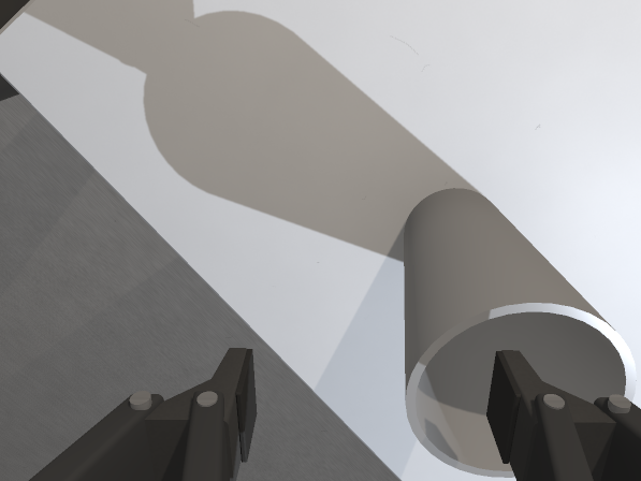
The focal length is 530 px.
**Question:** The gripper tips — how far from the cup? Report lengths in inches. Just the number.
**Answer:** 1.7

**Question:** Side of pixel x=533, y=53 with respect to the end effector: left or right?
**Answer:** right

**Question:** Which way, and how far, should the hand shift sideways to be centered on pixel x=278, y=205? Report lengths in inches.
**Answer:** 1.5 to the left

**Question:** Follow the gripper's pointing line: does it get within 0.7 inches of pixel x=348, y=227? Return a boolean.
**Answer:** true

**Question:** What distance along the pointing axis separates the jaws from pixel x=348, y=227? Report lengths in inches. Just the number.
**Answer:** 4.8

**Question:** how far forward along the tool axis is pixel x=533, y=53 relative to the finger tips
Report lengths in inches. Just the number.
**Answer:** 4.6

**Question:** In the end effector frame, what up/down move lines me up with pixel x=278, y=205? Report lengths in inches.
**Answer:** 0.2 up

